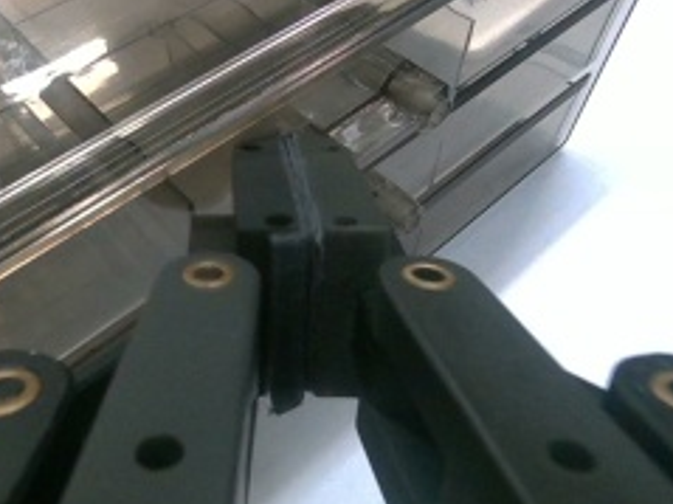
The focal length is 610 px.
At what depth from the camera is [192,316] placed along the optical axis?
2.80 inches

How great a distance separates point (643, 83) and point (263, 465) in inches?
8.21

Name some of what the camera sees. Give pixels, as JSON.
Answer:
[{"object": "clear latch", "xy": [392, 102]}]

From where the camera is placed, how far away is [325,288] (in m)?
0.089

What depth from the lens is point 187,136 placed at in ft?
0.312

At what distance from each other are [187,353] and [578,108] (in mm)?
191

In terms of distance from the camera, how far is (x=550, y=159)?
0.761 feet

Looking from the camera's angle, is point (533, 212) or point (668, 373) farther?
point (533, 212)

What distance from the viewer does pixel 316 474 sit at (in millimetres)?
160

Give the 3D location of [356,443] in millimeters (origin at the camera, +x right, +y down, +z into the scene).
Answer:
(5, 51, 166)

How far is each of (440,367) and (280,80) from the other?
5.4 cm

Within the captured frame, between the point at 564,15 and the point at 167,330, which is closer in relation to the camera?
the point at 167,330

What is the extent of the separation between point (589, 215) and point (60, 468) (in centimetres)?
19.7

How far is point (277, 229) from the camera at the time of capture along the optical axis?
0.286 feet

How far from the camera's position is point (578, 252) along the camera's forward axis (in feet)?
0.683

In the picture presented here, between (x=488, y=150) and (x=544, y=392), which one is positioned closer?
(x=544, y=392)

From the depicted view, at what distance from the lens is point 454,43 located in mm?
130

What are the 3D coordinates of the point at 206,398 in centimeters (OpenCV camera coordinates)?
(-1.3, 1.5, 6.0)
